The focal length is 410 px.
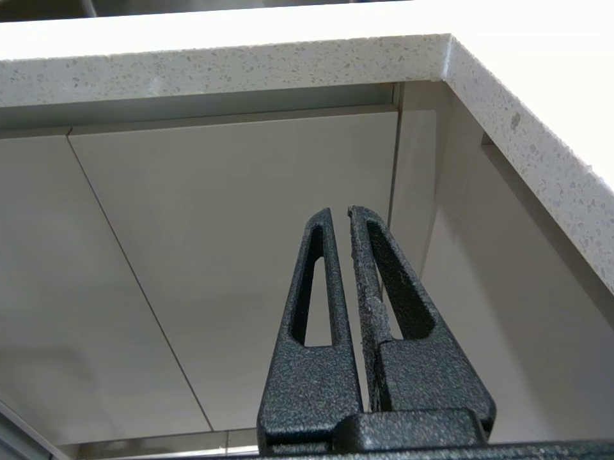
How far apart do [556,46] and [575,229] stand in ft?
0.580

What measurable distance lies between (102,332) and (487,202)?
0.546m

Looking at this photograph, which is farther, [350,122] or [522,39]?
[350,122]

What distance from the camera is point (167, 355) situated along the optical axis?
0.652 m

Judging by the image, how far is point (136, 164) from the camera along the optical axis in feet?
1.354

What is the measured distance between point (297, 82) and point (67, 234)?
317mm

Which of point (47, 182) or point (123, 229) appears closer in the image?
point (47, 182)

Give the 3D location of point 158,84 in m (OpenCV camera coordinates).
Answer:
(-0.123, -0.121, 0.344)

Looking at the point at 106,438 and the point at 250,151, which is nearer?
the point at 250,151

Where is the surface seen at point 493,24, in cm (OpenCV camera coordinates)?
(15.4, -17.0, 33.6)

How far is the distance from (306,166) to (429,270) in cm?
20.9

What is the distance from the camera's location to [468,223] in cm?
37.3

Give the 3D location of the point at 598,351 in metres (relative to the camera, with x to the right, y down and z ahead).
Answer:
(0.156, 0.065, 0.214)

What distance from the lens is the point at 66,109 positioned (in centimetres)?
38.3

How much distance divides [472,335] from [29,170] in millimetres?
462

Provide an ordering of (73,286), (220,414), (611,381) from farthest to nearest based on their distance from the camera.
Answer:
(220,414), (73,286), (611,381)

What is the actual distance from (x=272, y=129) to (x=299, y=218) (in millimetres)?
117

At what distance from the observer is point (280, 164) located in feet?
1.381

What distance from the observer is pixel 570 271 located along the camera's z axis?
232 millimetres

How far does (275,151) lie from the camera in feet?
1.346

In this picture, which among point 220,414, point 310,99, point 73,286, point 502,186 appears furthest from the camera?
point 220,414

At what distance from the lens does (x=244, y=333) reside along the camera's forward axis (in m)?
0.622

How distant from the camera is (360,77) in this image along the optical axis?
34.9cm
